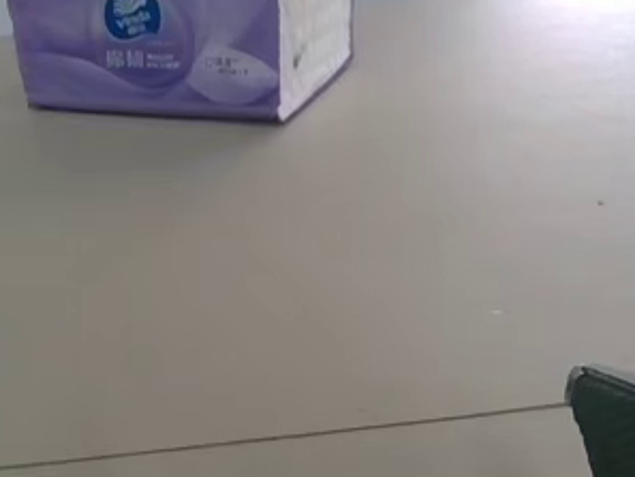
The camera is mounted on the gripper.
Can you tell how far the point at <497, 463> is from the camera? No need to be exact. Spell it out.
=> seven inches
Depth estimate for the point at <78, 441>, please. No need to be exact. Spell it out.
=> seven inches
How far away does the point at <184, 180> sit from the point where this was shot? No need to be exact. Spell it out.
=> thirteen inches
Report the point-to-point distance between the point at <595, 65> and the point at <78, 441>. No need to be exact. Spell it out.
=> thirteen inches
If I'm looking through this camera, how far away is the point at <546, 341>? No need to be exact. Spell it out.
=> eight inches
